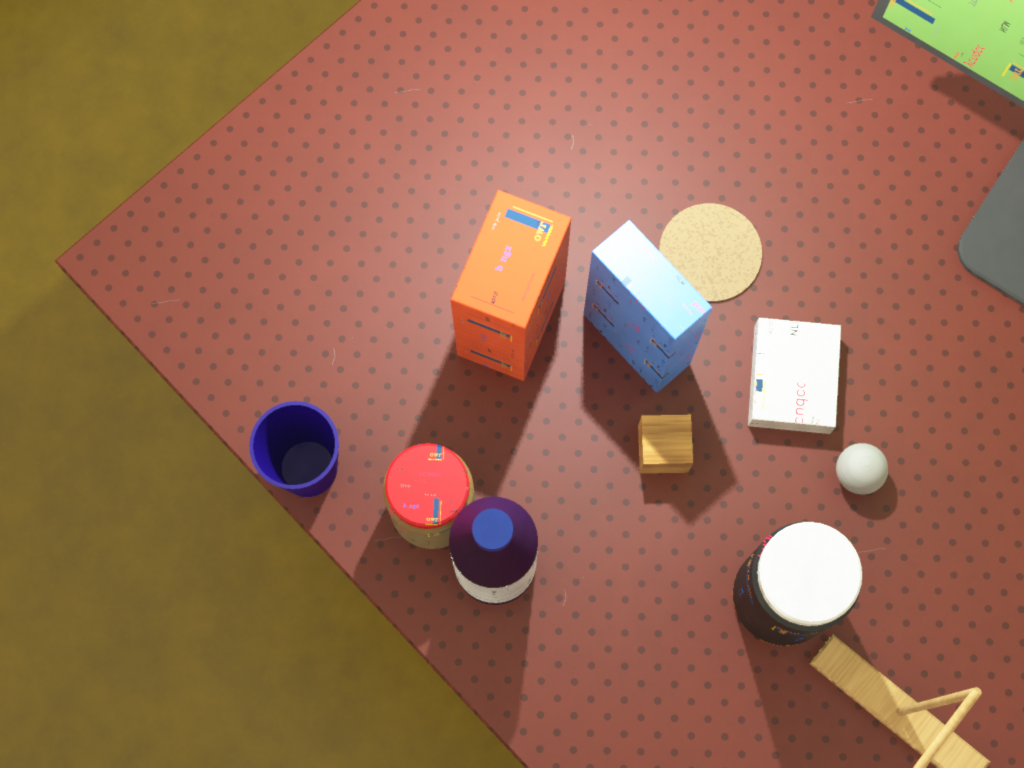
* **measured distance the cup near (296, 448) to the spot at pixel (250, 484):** 0.79 meters
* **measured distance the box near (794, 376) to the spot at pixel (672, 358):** 0.13 meters
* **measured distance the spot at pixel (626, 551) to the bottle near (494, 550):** 0.21 meters
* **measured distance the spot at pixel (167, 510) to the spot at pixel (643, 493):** 0.96 meters
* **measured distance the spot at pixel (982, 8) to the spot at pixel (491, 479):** 0.54 meters
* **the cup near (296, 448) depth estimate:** 1.44 meters
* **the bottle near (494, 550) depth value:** 1.25 meters
